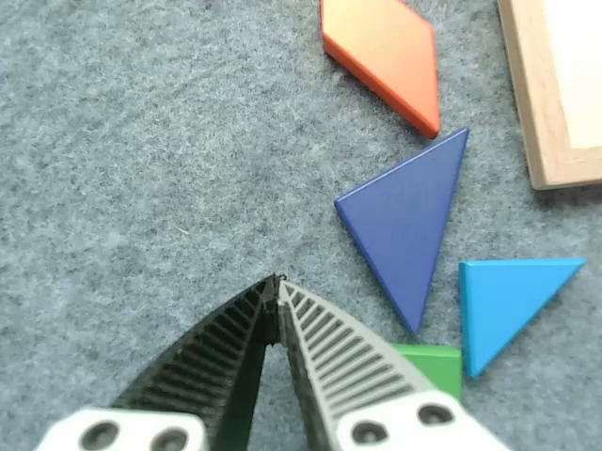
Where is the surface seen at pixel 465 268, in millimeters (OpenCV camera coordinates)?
(48, 13, 125)

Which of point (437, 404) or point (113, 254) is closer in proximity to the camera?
point (437, 404)

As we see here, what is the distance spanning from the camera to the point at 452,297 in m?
0.13

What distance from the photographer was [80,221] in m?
0.14

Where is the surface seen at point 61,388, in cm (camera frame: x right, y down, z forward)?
(-7.8, 5.4, 14.0)

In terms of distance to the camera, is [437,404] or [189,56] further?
[189,56]

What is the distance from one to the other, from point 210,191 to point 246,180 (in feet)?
0.04

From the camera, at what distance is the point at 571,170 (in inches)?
4.81

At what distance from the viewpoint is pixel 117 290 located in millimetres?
142

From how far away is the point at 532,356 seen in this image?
0.425 feet

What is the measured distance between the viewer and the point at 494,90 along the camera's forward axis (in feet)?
0.46

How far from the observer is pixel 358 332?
97mm

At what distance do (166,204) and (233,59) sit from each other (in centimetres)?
5.5

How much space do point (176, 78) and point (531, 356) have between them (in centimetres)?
14.7

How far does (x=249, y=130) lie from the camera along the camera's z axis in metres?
0.14

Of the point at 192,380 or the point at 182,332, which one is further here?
the point at 182,332

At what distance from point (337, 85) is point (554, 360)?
0.11 m

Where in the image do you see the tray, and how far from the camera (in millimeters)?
(531, 104), 128 millimeters
